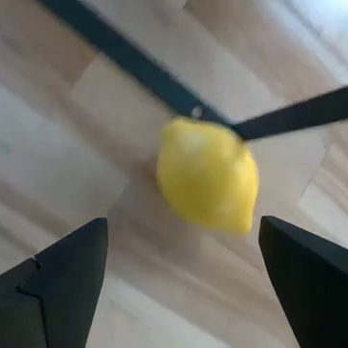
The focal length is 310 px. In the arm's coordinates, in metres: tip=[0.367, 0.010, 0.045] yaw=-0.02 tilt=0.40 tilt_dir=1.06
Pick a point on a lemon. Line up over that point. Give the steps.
Lemon: at (207, 174)
Spot straight below the gripper: (159, 208)
Offset right in the picture: about 0.013 m
Offset up in the picture: about 0.018 m
Picture right, in the arm's axes = (cos(yaw), sin(yaw)) = (cos(-0.02), sin(-0.02)) = (1.000, -0.020)
Picture up, in the arm's axes = (-sin(yaw), cos(yaw)) = (0.020, 1.000)
Move = offset right * picture right + offset up * picture up = 0.013 * (1.000, -0.020) + 0.018 * (0.020, 1.000) = (0.013, 0.018) m
New position = tip + move = (0.367, 0.010) + (0.013, 0.018) = (0.380, 0.028) m
Distance to move = sqrt(0.013^2 + 0.018^2) = 0.022 m
Lined up before the move (within 0.02 m)? 0.022 >= 0.02, so no
